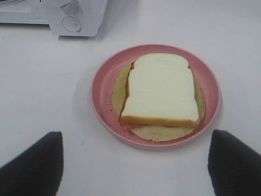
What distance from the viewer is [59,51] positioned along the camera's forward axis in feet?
1.754

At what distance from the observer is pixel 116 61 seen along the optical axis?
0.476 metres

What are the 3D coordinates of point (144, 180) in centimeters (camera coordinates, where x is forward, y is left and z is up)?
(36.5, -1.9, -11.3)

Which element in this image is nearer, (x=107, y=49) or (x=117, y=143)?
(x=117, y=143)

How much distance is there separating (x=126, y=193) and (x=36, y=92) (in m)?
0.240

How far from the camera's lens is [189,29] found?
0.563 meters

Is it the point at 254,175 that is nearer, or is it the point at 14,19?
the point at 254,175

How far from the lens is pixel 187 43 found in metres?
0.534

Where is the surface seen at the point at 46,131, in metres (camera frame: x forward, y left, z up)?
(0.419, 0.132, -0.053)

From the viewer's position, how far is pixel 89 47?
0.539m

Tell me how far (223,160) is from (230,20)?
54.7 cm

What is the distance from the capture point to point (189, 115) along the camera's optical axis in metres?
0.368

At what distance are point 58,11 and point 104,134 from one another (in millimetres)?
252

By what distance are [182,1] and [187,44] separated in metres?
0.161

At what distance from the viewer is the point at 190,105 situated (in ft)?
1.238

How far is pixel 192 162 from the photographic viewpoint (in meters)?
0.378

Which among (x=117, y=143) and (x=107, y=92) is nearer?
(x=117, y=143)
